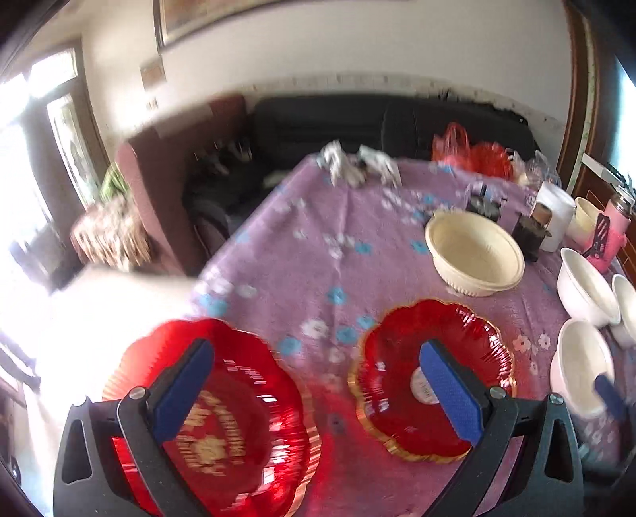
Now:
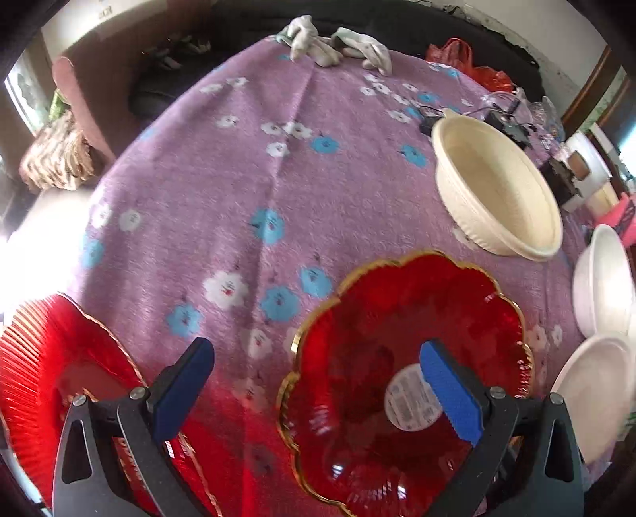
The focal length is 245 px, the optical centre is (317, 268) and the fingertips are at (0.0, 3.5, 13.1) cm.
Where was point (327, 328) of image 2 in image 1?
[374, 341]
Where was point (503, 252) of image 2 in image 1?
[483, 294]
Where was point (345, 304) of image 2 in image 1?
[380, 330]
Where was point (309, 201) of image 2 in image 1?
[359, 281]
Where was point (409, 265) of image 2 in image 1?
[416, 306]
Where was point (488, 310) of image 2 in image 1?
[471, 326]
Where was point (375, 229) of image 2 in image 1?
[397, 292]
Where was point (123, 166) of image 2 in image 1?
[234, 258]
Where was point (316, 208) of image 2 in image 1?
[363, 285]
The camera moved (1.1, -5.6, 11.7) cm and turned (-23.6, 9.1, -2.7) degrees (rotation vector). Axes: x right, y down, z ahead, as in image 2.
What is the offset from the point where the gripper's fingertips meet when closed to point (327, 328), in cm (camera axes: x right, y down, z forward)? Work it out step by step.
Match in image 1: (374, 341)
Lens distortion: too large to triangulate
Estimated depth ≈ 12.3 cm
Right of the camera = (x - centre x) * depth / focal length = (327 - 317) * 12.3 / 245 = 0.5 cm
Down from the camera = (y - centre y) * depth / focal length = (328 - 268) * 12.3 / 245 = 3.0 cm
From the fingertips = (right, down, depth) - fingertips = (0.5, 3.0, 12.3) - (0.0, 3.5, 13.1) = (0.5, -0.5, -0.8) cm
Would closing now pinch that exact spot? yes
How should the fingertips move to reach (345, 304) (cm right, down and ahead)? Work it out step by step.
Match in image 1: (380, 330)
Lens distortion: too large to triangulate
Estimated depth ≈ 12.7 cm
Right of the camera = (x - centre x) * depth / focal length = (345 - 317) * 12.7 / 245 = 1.5 cm
Down from the camera = (y - centre y) * depth / focal length = (304 - 268) * 12.7 / 245 = 1.9 cm
From the fingertips = (right, down, depth) - fingertips = (1.5, 1.9, 12.7) - (0.0, 3.5, 13.1) = (1.5, -1.6, -0.4) cm
Would closing now pinch that exact spot? maybe
